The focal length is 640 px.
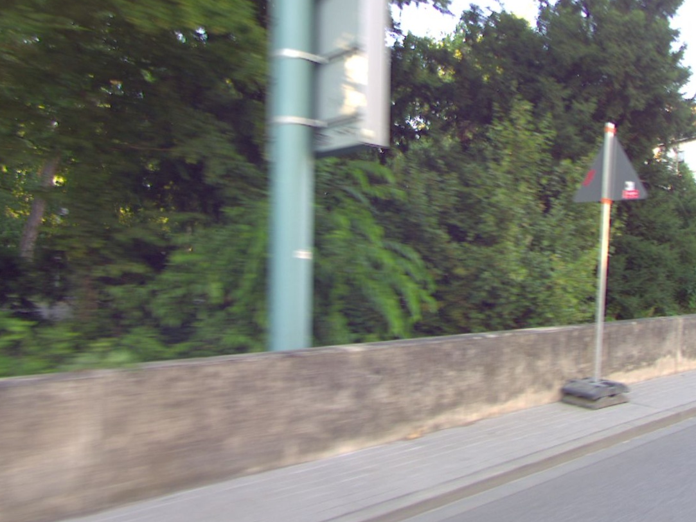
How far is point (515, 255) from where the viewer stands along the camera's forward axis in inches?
316

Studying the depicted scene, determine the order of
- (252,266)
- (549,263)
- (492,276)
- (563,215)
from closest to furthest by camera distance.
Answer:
(252,266)
(492,276)
(549,263)
(563,215)

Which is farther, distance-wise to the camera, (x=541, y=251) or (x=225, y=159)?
(x=541, y=251)

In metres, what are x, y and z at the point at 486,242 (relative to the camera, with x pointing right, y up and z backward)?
(1.94, 0.25, -9.07)

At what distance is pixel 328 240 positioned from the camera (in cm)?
662

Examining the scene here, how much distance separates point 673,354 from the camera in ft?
30.2

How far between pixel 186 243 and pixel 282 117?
2.33m

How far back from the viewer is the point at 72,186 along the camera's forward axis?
25.1ft

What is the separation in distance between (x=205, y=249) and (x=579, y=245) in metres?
5.48

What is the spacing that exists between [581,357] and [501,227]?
1.92 metres

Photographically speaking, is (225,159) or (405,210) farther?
(405,210)

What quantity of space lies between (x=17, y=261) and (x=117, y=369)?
873 cm

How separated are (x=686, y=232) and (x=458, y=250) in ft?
20.7

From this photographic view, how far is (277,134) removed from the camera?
520 centimetres

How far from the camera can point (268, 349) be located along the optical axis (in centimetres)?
534

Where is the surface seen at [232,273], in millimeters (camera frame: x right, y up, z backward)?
(-1171, -123, -6441)

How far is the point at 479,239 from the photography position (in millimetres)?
8837

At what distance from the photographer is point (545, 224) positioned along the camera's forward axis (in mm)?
8716

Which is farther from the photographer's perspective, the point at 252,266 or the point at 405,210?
the point at 405,210

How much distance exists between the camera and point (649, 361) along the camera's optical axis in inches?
340

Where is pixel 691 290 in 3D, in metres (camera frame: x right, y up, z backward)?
(7.58, -0.63, -14.40)

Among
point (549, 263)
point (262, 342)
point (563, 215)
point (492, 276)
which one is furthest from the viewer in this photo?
point (563, 215)

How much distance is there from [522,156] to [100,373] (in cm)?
809
